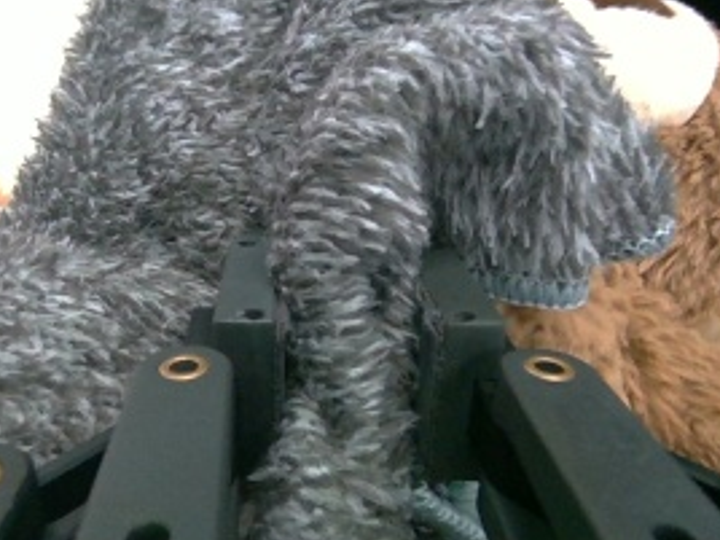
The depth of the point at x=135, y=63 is 0.126 m.
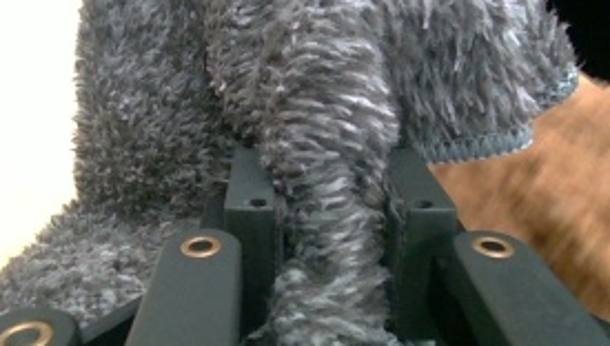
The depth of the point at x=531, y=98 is 0.103 m.
